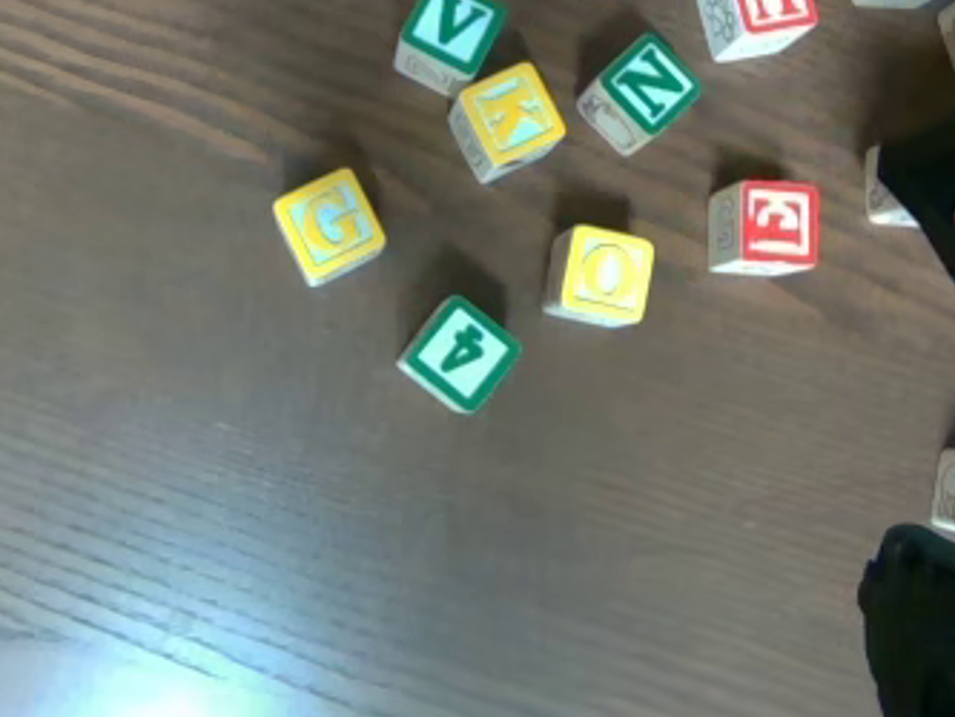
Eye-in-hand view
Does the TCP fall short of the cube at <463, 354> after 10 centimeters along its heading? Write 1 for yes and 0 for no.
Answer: 1
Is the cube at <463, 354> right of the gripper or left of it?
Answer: Right.
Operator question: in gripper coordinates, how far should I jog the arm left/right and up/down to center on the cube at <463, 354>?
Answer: 1.9 centimeters right, 9.9 centimeters down.
